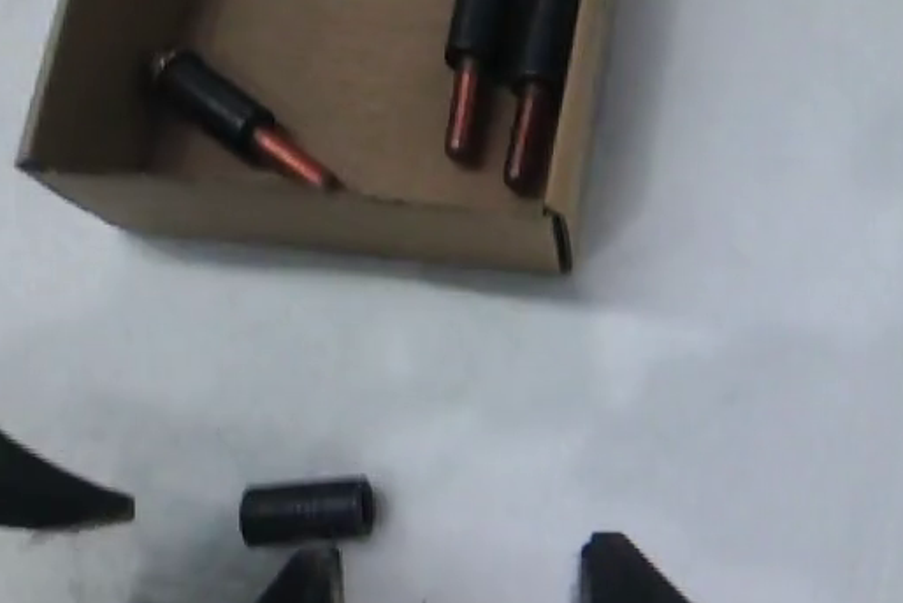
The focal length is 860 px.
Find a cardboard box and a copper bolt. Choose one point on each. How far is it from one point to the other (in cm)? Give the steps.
Cardboard box: at (332, 37), depth ≈ 30.2 cm
Copper bolt: at (533, 138), depth ≈ 26.9 cm
Difference across the image ≈ 7.9 cm
Depth difference = 30.2 - 26.9 = 3.3 cm
Distance = √(difference across the image² + depth difference²) = √(7.9² + 3.3²) = 8.6 cm
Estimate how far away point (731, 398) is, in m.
0.24
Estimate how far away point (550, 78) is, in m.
0.27
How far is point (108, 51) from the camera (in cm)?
27.6
